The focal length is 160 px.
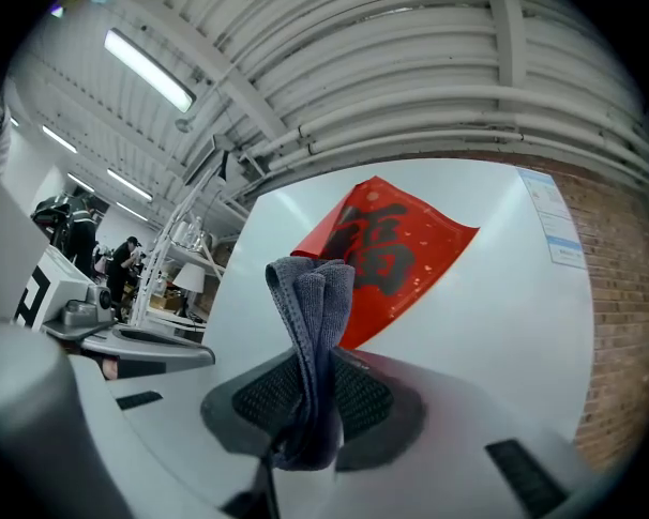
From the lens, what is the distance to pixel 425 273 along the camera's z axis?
11.9 cm

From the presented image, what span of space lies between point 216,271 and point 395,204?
113.4 cm

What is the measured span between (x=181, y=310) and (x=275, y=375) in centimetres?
123.6

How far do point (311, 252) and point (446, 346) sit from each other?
131 millimetres

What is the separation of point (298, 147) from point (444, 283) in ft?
5.27

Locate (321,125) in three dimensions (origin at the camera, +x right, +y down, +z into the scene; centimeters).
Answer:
(-1.0, -92.9, 95.6)

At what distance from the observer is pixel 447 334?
102mm

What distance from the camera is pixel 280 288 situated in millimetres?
101

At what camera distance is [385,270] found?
0.14m

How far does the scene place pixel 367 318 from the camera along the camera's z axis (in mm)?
128

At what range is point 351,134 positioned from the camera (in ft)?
3.22

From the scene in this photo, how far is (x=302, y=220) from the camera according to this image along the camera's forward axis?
0.742 feet

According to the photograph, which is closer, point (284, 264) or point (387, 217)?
point (284, 264)

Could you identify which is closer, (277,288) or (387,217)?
(277,288)

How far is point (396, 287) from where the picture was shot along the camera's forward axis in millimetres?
126

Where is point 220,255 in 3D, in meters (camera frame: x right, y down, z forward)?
(-1.207, -0.060, 1.682)

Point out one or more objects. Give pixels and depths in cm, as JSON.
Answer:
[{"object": "cloth", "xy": [310, 311], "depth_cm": 10.1}]

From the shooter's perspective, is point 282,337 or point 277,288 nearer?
point 277,288
